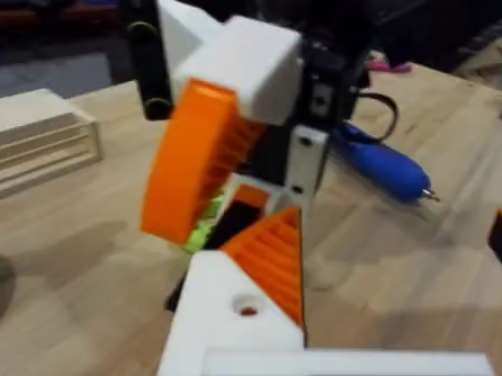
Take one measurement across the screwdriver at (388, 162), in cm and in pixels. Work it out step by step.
Real size ≈ 4.6 cm
Opposite edges: (374, 182), (397, 151)
Apparent size = √((397 − 374)² + (182 − 151)²) = 39 px
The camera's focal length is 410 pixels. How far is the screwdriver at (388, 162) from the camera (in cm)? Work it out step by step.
Depth = focal length × real size ÷ apparent size = 410 × 4.6 ÷ 39 = 48.4 cm
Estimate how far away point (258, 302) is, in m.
0.107
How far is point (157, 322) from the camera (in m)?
0.324
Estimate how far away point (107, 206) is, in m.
0.426
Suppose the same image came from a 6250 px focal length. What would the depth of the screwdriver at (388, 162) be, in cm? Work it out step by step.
Depth = focal length × real size ÷ apparent size = 6250 × 4.6 ÷ 39 = 737.2 cm
